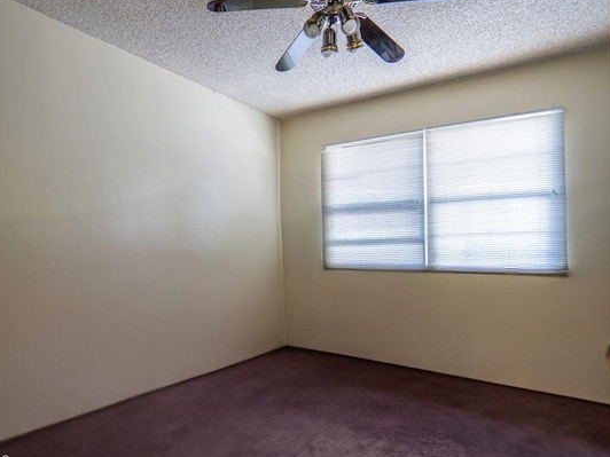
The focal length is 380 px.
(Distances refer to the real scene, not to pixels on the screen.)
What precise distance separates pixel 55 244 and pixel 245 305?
5.95 feet

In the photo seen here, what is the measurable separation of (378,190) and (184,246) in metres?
1.84

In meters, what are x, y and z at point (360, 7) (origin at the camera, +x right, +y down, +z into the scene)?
(0.32, -1.28, 2.23)

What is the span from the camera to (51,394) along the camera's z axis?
233 cm

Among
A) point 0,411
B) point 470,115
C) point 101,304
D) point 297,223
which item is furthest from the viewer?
point 297,223

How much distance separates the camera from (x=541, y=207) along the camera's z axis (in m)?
2.86

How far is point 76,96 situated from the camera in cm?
250

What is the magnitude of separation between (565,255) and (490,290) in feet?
1.90

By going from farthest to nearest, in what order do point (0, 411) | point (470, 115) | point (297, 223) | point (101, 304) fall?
1. point (297, 223)
2. point (470, 115)
3. point (101, 304)
4. point (0, 411)

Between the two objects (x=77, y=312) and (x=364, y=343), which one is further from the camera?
(x=364, y=343)

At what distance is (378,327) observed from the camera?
3627mm

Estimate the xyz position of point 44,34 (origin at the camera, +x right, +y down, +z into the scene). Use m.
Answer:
(-1.60, -1.19, 2.34)

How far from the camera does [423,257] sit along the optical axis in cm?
340

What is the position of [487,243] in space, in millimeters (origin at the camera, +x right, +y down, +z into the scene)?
(1470, 120, 3095)

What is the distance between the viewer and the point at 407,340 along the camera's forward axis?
11.4 feet

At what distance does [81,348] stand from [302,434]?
1.51m

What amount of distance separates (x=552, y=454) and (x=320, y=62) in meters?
2.86

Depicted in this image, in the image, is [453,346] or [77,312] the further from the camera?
[453,346]

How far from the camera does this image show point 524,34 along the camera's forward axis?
8.29 feet

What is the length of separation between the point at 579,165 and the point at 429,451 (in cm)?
218

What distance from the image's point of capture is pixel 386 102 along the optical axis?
11.8 ft

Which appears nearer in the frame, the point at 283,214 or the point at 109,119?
the point at 109,119

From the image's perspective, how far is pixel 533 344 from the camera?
290 centimetres
